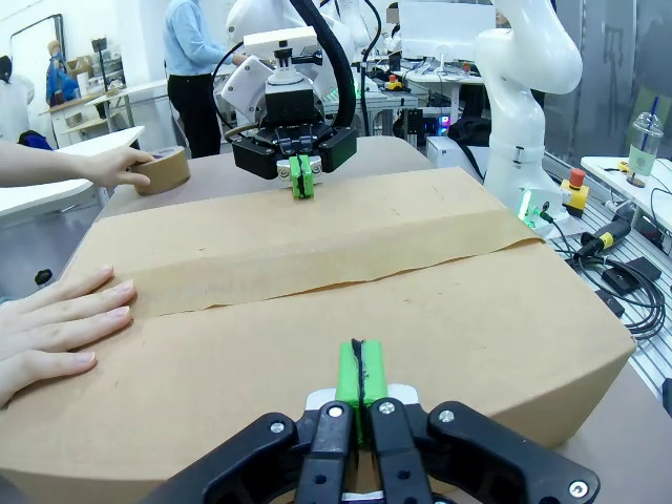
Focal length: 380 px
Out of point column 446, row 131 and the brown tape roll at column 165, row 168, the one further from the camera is point column 446, row 131.
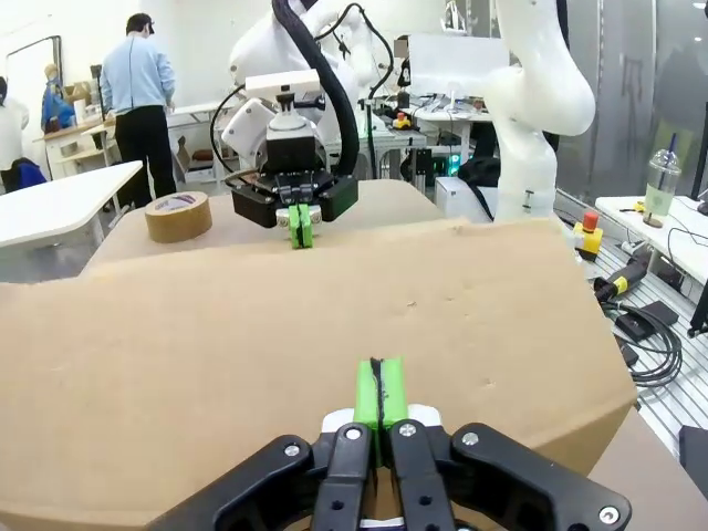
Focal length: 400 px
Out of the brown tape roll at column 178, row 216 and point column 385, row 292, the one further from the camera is the brown tape roll at column 178, row 216.
